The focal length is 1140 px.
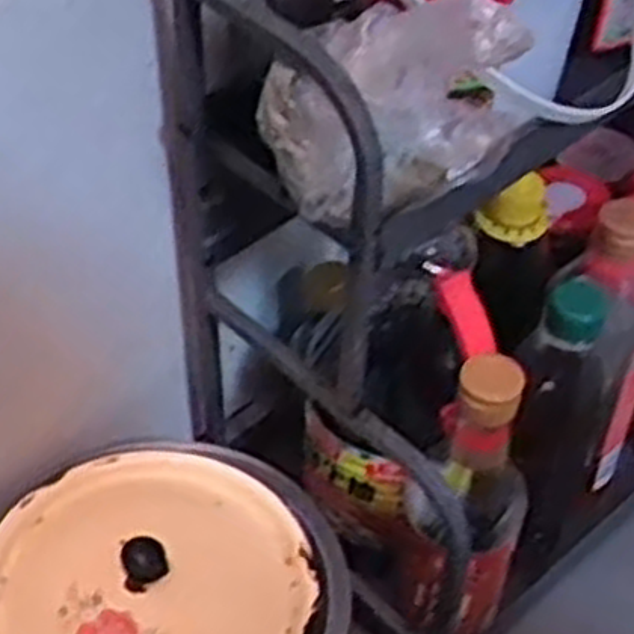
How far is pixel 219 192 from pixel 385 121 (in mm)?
131

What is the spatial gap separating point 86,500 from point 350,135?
28.7cm

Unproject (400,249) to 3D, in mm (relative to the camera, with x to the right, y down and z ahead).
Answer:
(38, -30, 525)

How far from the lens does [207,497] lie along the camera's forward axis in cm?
66.3

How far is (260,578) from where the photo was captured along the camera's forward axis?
0.629 metres

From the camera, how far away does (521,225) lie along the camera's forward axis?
0.667 meters

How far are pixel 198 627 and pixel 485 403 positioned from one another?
19.2cm

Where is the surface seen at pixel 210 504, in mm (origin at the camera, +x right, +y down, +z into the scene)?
(-62, 110, 660)

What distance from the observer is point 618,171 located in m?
0.862

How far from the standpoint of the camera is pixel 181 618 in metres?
0.592

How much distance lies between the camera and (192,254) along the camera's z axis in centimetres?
63.2

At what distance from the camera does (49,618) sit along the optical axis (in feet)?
1.947

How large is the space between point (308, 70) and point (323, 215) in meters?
0.071

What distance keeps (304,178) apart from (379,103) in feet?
0.159

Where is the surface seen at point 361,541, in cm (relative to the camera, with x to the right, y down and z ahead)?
(2.8, 14.4, 72.5)

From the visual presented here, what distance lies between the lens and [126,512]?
64.2cm

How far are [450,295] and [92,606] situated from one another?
250 mm

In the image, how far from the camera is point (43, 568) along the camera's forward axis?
614 mm
